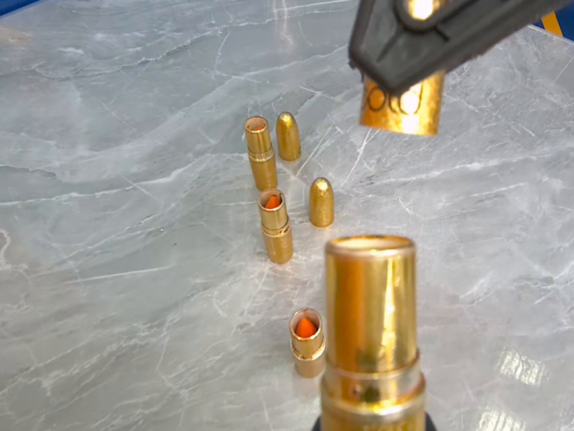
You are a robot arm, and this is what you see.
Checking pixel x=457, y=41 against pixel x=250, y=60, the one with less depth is pixel x=457, y=41.
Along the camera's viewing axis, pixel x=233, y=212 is 0.312 metres out.
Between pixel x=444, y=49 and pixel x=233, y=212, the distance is 0.248 metres.
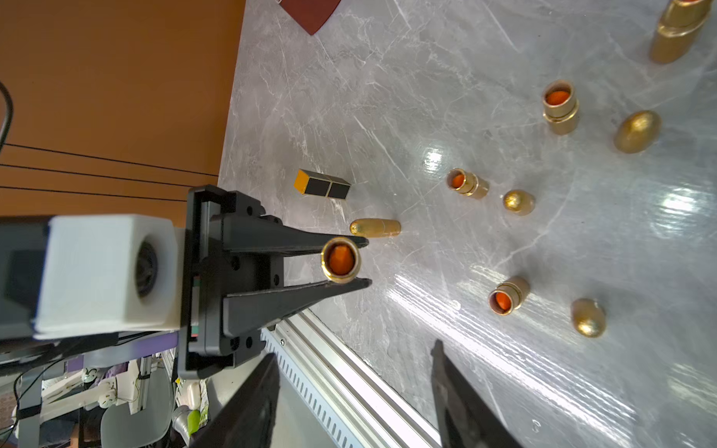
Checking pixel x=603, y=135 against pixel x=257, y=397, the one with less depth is pixel x=257, y=397.
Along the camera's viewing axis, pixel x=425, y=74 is 0.288 metres out.
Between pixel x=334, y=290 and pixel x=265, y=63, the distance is 0.532 metres.
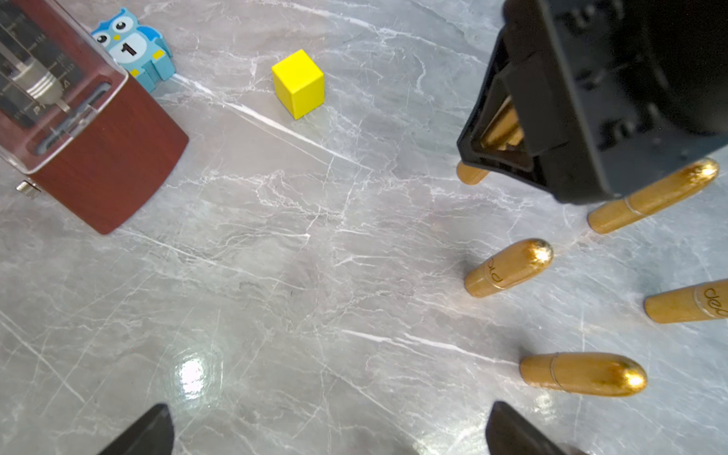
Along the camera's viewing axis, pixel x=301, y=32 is 0.295 metres out.
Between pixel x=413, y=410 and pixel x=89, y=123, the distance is 0.247 metres.
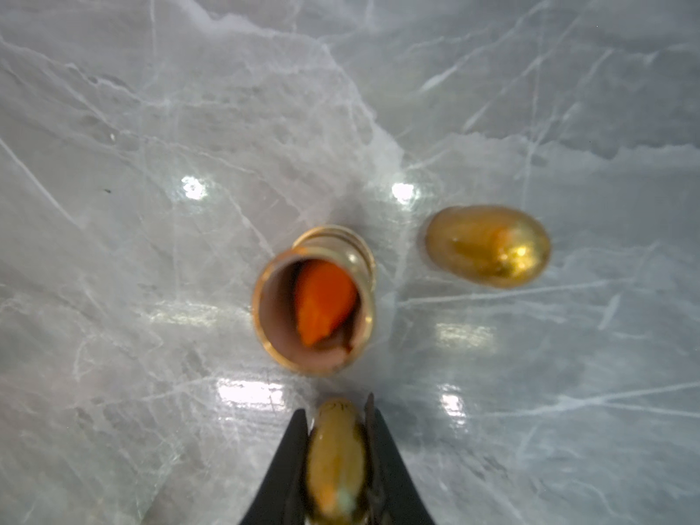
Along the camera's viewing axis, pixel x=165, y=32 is 0.089 metres out.
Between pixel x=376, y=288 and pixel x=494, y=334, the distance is 0.041 metres.
